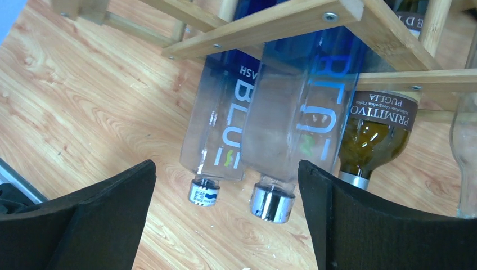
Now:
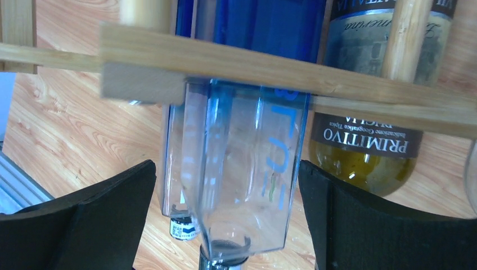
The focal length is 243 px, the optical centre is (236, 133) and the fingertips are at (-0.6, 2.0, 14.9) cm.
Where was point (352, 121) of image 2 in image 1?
[375, 100]
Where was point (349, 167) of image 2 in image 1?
[364, 137]
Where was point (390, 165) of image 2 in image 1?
[393, 139]
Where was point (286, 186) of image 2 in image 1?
[331, 142]
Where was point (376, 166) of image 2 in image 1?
[384, 137]
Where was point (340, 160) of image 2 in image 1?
[359, 131]
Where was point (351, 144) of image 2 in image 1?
[373, 116]
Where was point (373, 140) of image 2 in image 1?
[388, 113]
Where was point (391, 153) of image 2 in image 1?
[399, 125]
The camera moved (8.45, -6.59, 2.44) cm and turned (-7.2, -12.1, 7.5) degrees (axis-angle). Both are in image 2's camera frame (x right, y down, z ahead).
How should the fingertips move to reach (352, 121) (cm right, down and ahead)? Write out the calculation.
Same point in image 1: (375, 100)
Lens distortion: small
Corrected for the turn = (375, 100) rotated by (7.2, 12.1, -7.5) degrees = (451, 34)
Disparity in x = 451 - 352 = 99 px
Pixels from centre = 451 - 236 = 215 px
Depth = (focal length * move right - pixels from centre * move ahead) / disparity = (243 * 8.45 - 215 * 2.44) / 99 = (2053.35 - 524.6) / 99 = 1528.75 / 99 = 15.4 cm
Right of the camera ≈ 7.5 cm
Down from the camera ≈ -0.8 cm
From the fingertips = (right, down, depth) - fingertips = (7.5, -0.8, 15.4) - (-0.6, 2.0, 14.9) = (8.1, -2.8, 0.5) cm
If I closed now, would that point be between the fingertips? no
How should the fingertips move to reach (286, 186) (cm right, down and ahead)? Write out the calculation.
Same point in image 1: (331, 142)
Lens distortion: small
Corrected for the turn = (331, 142) rotated by (7.2, 12.1, -7.5) degrees = (396, 93)
Disparity in x = 396 - 286 = 110 px
Pixels from centre = 396 - 236 = 160 px
Depth = (focal length * move right - pixels from centre * move ahead) / disparity = (243 * 8.45 - 160 * 2.44) / 110 = (2053.35 - 390.4) / 110 = 1662.95 / 110 = 15.1 cm
Right of the camera = (x - centre x) * depth / focal length = (286 - 236) * 15.1 / 243 = 3.1 cm
Down from the camera = (y - centre y) * depth / focal length = (186 - 133) * 15.1 / 243 = 3.3 cm
From the fingertips = (right, down, depth) - fingertips = (3.1, 3.3, 15.1) - (-0.6, 2.0, 14.9) = (3.7, 1.3, 0.2) cm
If I closed now, would that point be between the fingertips? maybe
